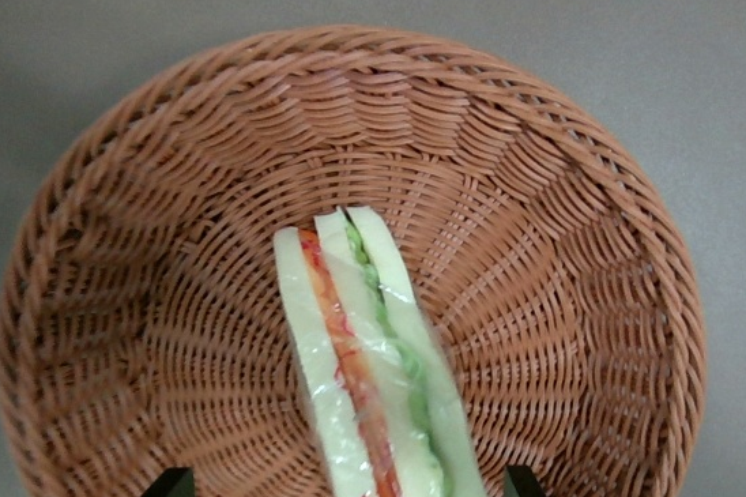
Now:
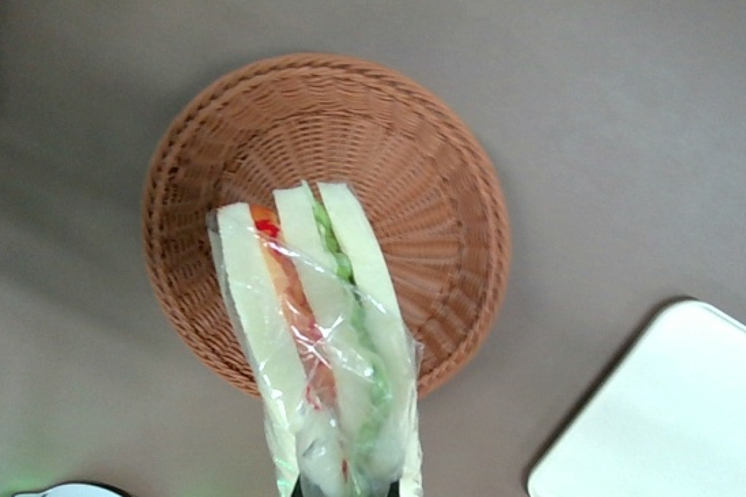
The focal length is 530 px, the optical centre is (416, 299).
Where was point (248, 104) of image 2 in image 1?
[234, 118]
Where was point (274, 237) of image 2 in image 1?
moved
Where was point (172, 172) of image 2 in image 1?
[68, 238]
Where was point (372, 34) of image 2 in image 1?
[467, 20]
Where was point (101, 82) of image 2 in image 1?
out of view
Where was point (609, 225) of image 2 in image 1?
out of view
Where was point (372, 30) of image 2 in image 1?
[468, 13]
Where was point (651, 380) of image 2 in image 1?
out of view
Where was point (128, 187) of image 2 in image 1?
out of view
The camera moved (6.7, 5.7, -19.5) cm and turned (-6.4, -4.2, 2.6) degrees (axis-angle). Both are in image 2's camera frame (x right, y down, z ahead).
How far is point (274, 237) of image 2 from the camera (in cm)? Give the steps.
Same point in image 1: it moved, so can't triangulate
Depth by eye ≈ 15.6 cm
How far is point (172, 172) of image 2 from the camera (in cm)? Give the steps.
Same point in image 1: (68, 238)
Lens distortion: small
With the camera's turn undone = (68, 238) rotated by (6.4, 4.2, -2.6) degrees = (112, 196)
Shift in x = 112 - 172 = -60 px
Pixels from centre = 112 - 416 = -304 px
Depth = (focal length × move right - pixels from centre × move ahead) / shift = (530 × 6.7 - (-304) × (-19.5)) / (-60) = (3551 - 5928) / (-60) = -2377 / (-60) = 39.6 cm
